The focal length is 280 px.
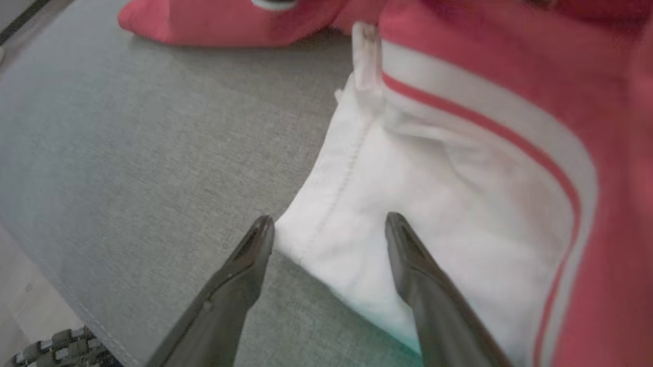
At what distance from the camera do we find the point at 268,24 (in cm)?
13.9

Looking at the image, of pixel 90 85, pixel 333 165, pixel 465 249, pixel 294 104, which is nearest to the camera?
pixel 465 249

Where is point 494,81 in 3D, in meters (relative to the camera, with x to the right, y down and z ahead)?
(0.055, -0.033, 0.092)

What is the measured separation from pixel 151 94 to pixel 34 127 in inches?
5.52

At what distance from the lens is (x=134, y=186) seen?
0.511 feet

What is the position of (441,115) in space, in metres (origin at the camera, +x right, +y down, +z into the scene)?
(0.041, -0.024, 0.101)

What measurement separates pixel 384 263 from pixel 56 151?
0.25 metres

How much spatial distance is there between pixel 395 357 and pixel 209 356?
62 mm

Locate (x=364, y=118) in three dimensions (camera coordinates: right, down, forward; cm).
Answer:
(1.6, -2.7, 11.9)

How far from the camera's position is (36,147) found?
8.32 inches

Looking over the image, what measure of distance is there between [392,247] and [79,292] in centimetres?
17.2

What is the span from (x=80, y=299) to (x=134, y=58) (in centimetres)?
17.2

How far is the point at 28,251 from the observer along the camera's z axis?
0.563 feet

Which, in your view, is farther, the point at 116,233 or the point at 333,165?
the point at 116,233

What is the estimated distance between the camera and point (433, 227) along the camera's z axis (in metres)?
0.10

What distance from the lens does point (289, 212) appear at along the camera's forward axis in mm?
112

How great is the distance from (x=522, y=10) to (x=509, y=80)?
0.02 meters

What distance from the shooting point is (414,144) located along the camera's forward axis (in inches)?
4.24

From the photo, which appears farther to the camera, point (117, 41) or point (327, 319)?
point (117, 41)

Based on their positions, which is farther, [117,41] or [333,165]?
[117,41]

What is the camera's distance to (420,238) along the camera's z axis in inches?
3.75

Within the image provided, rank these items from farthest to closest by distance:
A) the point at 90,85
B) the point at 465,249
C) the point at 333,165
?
the point at 90,85
the point at 333,165
the point at 465,249

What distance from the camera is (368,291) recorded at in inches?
3.58
